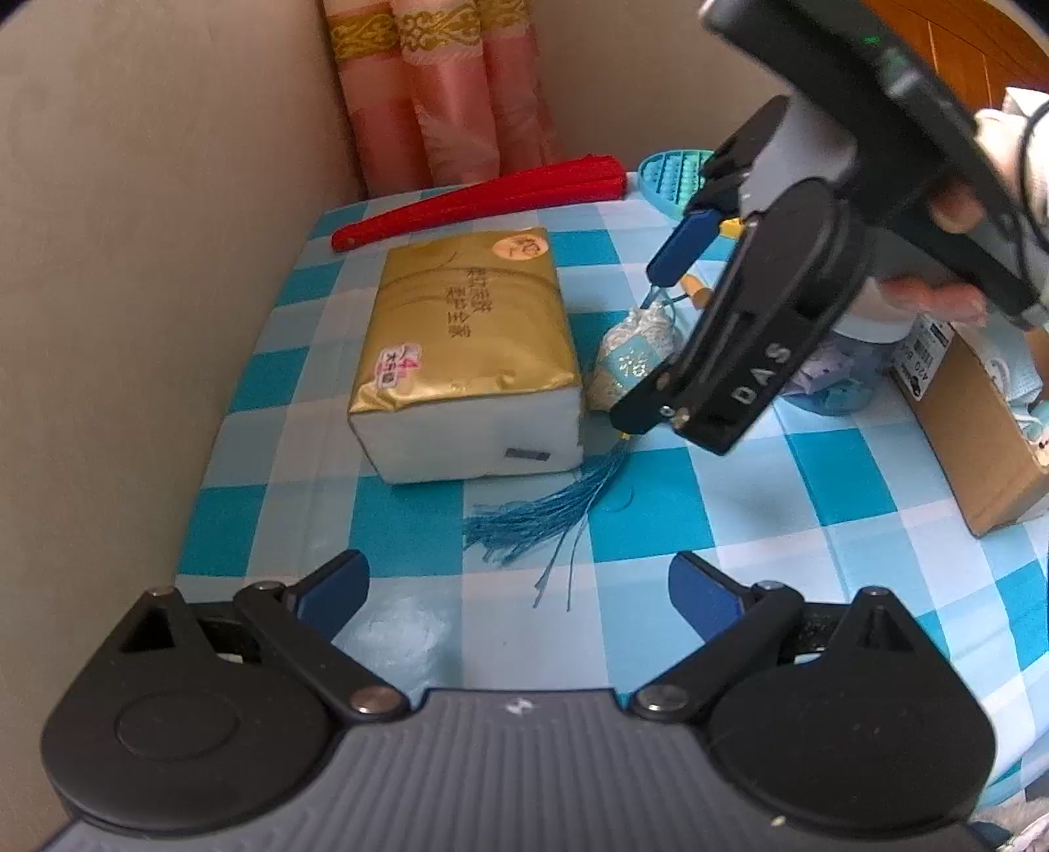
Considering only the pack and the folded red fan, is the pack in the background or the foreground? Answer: the foreground
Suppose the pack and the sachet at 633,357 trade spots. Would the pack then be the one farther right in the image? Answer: yes
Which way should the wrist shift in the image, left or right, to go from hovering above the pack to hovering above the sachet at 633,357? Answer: right
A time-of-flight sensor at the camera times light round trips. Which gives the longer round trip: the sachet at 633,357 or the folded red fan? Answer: the folded red fan
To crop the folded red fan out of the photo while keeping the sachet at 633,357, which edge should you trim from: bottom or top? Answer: top
